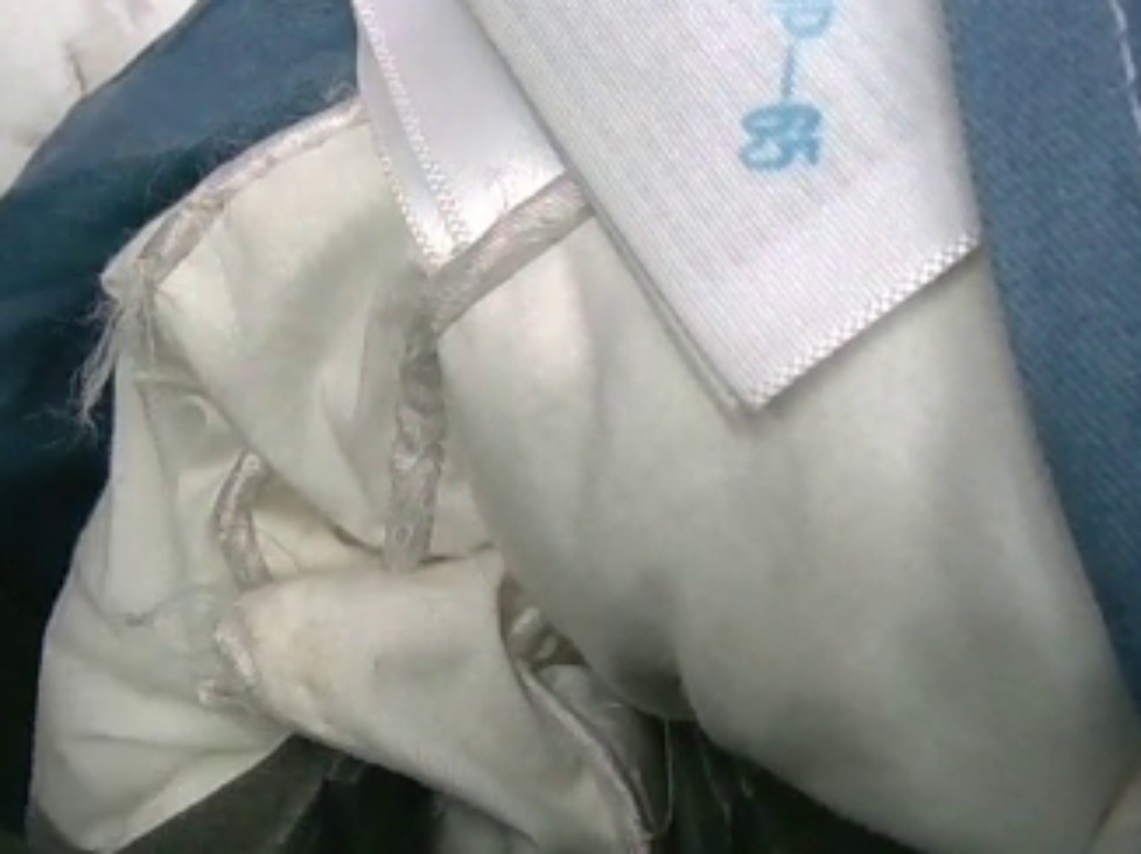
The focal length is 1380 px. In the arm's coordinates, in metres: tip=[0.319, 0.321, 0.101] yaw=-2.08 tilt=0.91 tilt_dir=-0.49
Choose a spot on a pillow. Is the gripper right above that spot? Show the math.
Pillow: at (876, 565)
Where the gripper would land: (542, 672)
Gap right in the picture ≈ 0.025 m
Gap up in the picture ≈ 0.011 m
Picture right, in the arm's axes = (cos(yaw), sin(yaw)) = (cos(-2.08), sin(-2.08)) = (-0.487, -0.873)
Picture up, in the arm's axes = (-sin(yaw), cos(yaw)) = (0.873, -0.487)
Move = gap right · picture right + gap up · picture up = 0.025 · (-0.487, -0.873) + 0.011 · (0.873, -0.487) = (-0.003, -0.027) m
Goal = tip + move = (0.319, 0.321) + (-0.003, -0.027) = (0.316, 0.294) m
Length of the move = √((-0.003)² + (-0.027)²) = 0.027 m
Lined up (within 0.02 m)? 0.027 ≥ 0.02, so no
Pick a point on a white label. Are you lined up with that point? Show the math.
White label: at (666, 8)
Where the gripper would land: (542, 672)
Gap right in the picture ≈ 0.012 m
Gap up in the picture ≈ 0.051 m
Picture right, in the arm's axes = (cos(yaw), sin(yaw)) = (cos(-2.08), sin(-2.08)) = (-0.487, -0.873)
Picture up, in the arm's axes = (-sin(yaw), cos(yaw)) = (0.873, -0.487)
Move = gap right · picture right + gap up · picture up = 0.012 · (-0.487, -0.873) + 0.051 · (0.873, -0.487) = (0.039, -0.035) m
Goal = tip + move = (0.319, 0.321) + (0.039, -0.035) = (0.358, 0.286) m
Length of the move = √(0.039² + (-0.035)²) = 0.052 m
Lined up (within 0.02 m)? 0.052 ≥ 0.02, so no
